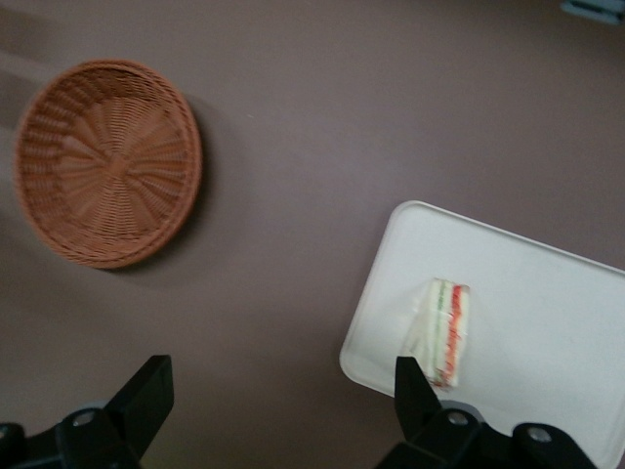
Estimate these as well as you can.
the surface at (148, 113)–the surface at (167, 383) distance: 20 in.
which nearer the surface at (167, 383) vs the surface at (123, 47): The surface at (167, 383).
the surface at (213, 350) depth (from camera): 22 in.
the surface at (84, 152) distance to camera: 23 in.
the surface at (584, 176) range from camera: 19 in.
